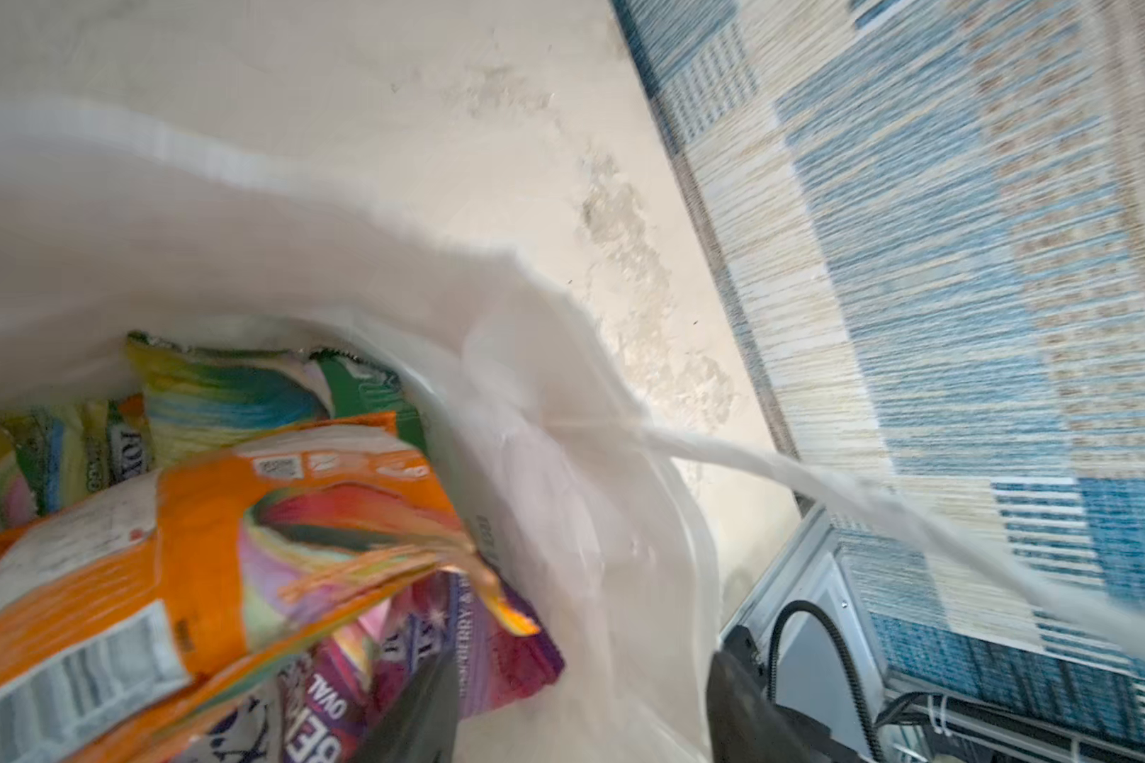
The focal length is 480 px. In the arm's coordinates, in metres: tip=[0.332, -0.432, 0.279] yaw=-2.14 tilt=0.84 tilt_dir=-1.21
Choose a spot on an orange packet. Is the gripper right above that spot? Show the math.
Orange packet: at (145, 603)
Spot straight below the gripper: (348, 555)
Offset right in the picture ≈ -0.076 m
Offset up in the picture ≈ 0.009 m, ignoring height (the point only appears below the landing spot because of the viewpoint)
Picture right, in the arm's axes = (cos(yaw), sin(yaw)) = (cos(-2.14), sin(-2.14)) = (-0.539, -0.842)
Picture up, in the arm's axes = (-sin(yaw), cos(yaw)) = (0.842, -0.539)
Move = offset right × picture right + offset up × picture up = -0.076 × (-0.539, -0.842) + 0.009 × (0.842, -0.539) = (0.049, 0.059) m
New position = tip + move = (0.332, -0.432) + (0.049, 0.059) = (0.381, -0.373) m
Distance to move = √(0.049² + 0.059²) = 0.077 m
Lined up (within 0.02 m)? 0.077 ≥ 0.02, so no
